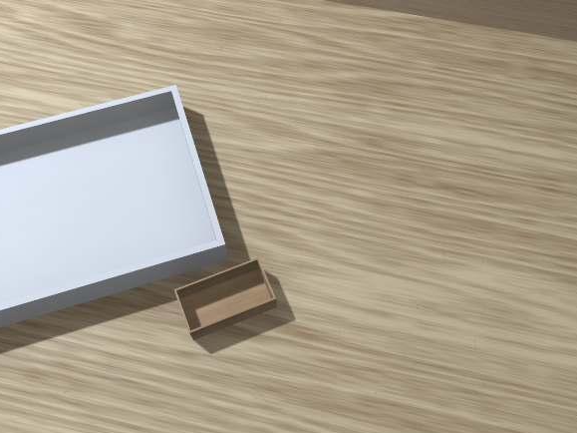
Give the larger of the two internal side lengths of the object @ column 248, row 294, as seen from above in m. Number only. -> 0.071
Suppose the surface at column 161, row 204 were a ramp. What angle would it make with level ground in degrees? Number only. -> 0
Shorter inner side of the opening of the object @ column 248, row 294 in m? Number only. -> 0.037
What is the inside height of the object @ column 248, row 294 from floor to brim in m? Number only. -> 0.019
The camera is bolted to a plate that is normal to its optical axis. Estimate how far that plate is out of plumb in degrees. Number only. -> 62
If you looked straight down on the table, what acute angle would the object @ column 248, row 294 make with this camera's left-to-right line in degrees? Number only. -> 23
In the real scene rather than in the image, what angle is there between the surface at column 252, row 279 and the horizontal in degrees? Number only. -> 0
